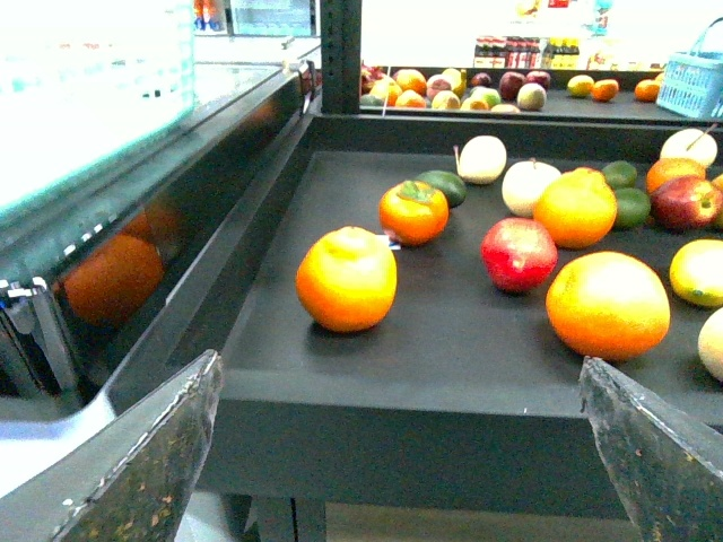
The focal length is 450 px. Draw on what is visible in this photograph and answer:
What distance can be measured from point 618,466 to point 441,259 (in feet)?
1.54

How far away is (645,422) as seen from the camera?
80 millimetres

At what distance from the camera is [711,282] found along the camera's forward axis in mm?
434

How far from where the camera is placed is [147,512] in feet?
0.24

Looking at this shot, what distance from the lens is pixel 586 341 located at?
1.177 feet

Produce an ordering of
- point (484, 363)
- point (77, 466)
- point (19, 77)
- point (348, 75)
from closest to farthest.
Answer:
point (77, 466) → point (19, 77) → point (484, 363) → point (348, 75)

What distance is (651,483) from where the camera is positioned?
79 millimetres

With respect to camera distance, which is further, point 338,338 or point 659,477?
point 338,338

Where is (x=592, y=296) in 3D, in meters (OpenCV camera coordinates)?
(0.183, 0.016, 0.354)

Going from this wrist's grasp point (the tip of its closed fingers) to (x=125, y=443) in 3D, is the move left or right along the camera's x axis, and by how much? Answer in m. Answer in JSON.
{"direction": "left", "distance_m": 0.045}

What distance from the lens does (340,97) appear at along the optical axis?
0.87 metres

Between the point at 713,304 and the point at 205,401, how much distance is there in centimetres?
51.3

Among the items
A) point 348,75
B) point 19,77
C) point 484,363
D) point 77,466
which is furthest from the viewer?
point 348,75

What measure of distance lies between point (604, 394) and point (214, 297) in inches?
12.46

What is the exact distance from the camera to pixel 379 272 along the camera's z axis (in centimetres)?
39.5

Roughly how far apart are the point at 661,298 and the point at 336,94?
2.301 feet

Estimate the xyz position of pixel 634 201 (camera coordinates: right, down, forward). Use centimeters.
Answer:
(37.3, -10.1, 61.0)

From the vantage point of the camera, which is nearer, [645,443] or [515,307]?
[645,443]

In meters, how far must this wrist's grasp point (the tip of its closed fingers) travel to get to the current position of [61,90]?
0.28

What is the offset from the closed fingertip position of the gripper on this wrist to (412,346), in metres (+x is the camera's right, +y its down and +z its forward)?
(0.038, 0.042, 0.303)

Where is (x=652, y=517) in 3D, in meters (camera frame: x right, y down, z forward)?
(0.052, 0.043, 0.080)

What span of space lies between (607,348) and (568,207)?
25.2 centimetres

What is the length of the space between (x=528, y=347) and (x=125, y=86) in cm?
38.7

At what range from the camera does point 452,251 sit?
56.9 centimetres

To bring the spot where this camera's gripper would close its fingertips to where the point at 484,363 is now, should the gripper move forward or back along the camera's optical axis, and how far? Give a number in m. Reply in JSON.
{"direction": "forward", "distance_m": 0.283}

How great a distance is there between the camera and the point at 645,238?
1.971 ft

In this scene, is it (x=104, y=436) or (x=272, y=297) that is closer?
(x=104, y=436)
